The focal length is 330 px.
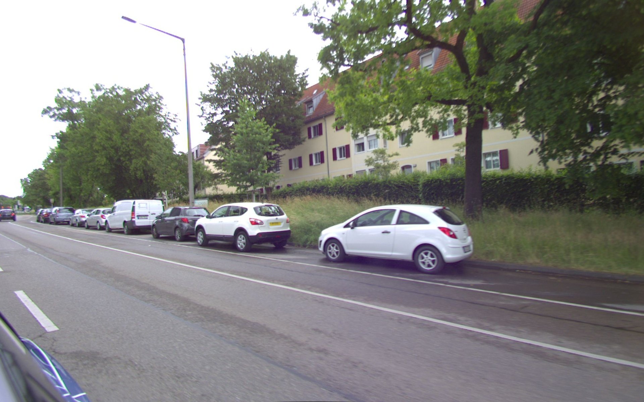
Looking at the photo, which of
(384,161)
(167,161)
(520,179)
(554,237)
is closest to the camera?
(554,237)

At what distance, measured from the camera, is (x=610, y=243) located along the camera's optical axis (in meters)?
7.57

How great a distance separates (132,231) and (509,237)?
59.6ft

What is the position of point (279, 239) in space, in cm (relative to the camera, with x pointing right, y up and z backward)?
(-123, -125, -1099)

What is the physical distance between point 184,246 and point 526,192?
15.9m

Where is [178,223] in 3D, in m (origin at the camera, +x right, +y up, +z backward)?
(-5.89, -1.00, -14.21)

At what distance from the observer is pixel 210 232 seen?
1198 cm

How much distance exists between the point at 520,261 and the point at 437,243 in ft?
7.99

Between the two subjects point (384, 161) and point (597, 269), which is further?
point (384, 161)

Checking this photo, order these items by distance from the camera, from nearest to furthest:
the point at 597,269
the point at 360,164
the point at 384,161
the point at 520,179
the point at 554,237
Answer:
the point at 597,269 → the point at 554,237 → the point at 520,179 → the point at 384,161 → the point at 360,164

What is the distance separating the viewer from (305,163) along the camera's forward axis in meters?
37.3

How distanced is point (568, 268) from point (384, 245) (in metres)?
3.80

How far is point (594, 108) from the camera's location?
32.8ft

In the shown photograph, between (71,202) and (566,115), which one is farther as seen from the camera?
(71,202)

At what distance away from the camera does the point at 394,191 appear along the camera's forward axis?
21470mm

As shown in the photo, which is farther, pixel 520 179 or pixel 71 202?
pixel 71 202

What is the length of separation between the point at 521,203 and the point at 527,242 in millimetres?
9285

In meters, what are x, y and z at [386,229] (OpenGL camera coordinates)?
(1.60, -0.68, -7.76)

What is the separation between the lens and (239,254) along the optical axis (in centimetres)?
1077

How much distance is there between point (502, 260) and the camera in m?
7.92

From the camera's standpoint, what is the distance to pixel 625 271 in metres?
6.51

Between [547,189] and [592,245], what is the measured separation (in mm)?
9128

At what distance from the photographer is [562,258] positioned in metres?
7.38
